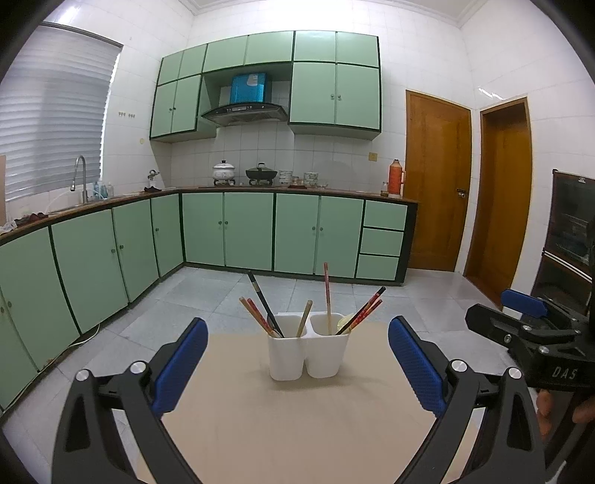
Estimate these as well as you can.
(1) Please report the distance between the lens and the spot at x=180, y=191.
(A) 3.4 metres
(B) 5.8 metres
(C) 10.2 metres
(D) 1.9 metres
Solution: (D) 1.9 metres
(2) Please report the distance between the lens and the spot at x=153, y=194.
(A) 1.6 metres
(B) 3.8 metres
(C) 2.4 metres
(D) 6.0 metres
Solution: (A) 1.6 metres
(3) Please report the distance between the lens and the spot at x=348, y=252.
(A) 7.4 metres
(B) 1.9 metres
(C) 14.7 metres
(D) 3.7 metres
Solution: (B) 1.9 metres
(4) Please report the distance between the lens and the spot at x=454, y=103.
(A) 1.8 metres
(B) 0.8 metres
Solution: (A) 1.8 metres
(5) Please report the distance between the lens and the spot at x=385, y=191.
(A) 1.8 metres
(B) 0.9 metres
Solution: (A) 1.8 metres
